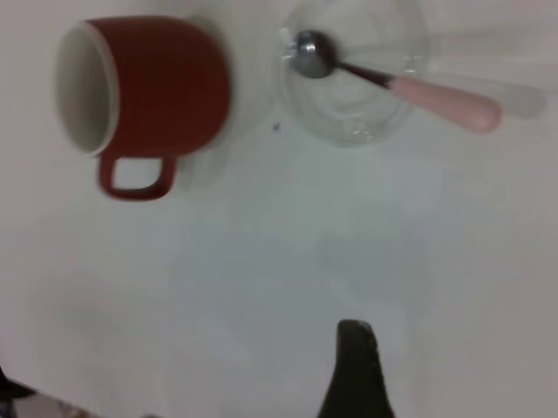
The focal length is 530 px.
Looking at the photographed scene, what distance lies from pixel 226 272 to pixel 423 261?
0.163m

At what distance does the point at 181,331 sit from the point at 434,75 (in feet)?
0.982

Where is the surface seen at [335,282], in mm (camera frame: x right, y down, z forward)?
(37, 42, 326)

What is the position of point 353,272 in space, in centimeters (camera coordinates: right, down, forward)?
(4.7, 3.5, 31.5)

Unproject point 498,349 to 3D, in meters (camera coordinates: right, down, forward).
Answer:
(0.109, 0.066, 0.261)

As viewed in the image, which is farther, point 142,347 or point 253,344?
point 142,347

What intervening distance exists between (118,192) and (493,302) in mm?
243

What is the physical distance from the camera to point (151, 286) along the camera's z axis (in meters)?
0.473

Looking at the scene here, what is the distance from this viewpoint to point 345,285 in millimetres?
321

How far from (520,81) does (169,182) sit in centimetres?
24.3

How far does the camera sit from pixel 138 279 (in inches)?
19.14

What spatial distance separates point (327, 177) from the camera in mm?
315

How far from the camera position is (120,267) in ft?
1.654

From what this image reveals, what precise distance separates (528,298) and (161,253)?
296mm

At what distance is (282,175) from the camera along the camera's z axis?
13.36 inches

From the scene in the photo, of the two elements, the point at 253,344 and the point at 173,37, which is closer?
the point at 173,37

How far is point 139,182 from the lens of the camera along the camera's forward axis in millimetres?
461

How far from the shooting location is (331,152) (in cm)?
31.0

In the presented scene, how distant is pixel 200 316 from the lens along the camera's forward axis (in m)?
0.430

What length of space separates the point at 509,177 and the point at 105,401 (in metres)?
0.499

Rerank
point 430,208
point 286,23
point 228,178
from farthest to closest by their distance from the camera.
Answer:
point 228,178 > point 286,23 > point 430,208

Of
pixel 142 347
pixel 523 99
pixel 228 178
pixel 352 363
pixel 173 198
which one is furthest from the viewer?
pixel 142 347
